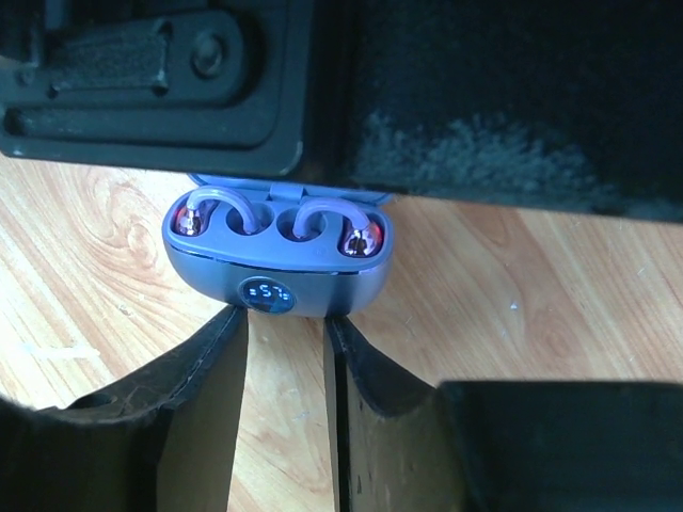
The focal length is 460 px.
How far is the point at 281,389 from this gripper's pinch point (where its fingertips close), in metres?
0.033

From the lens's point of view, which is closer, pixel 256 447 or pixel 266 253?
pixel 266 253

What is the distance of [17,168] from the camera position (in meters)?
0.148

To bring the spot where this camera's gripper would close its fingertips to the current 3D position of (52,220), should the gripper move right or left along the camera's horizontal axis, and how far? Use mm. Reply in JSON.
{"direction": "left", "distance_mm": 83}

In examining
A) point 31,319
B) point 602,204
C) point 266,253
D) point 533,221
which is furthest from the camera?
point 31,319

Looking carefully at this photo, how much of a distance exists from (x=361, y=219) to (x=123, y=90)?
7.1 cm

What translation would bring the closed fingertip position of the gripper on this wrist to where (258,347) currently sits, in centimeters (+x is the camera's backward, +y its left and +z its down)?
(-0.9, 1.0, 1.5)

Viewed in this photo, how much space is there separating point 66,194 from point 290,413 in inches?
4.31

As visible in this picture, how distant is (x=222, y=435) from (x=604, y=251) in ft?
0.393

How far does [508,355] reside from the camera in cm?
15.2

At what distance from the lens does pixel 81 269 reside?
0.155m

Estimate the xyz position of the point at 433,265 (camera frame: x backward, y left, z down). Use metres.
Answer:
(-0.147, -0.029, 0.003)

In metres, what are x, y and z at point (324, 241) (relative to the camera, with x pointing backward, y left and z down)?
(-0.114, 0.004, -0.004)

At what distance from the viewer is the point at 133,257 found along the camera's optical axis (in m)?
0.153

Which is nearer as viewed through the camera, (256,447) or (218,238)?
(218,238)

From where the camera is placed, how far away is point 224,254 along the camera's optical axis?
113 millimetres

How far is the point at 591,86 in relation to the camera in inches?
1.40

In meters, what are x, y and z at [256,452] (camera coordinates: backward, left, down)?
(-0.168, 0.032, 0.073)

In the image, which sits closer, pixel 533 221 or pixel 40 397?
pixel 533 221

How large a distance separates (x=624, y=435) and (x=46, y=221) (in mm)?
173

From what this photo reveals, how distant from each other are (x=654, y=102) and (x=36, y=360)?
7.81 inches

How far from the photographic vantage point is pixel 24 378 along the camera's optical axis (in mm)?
168

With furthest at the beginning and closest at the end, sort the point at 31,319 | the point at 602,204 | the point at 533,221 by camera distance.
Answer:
the point at 31,319 → the point at 533,221 → the point at 602,204

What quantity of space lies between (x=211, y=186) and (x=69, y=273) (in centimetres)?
8.0

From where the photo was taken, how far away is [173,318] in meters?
0.157

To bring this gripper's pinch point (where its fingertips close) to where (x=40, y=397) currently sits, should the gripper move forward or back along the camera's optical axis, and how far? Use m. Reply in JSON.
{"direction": "forward", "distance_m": 0.021}

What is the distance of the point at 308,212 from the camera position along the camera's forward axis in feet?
0.375
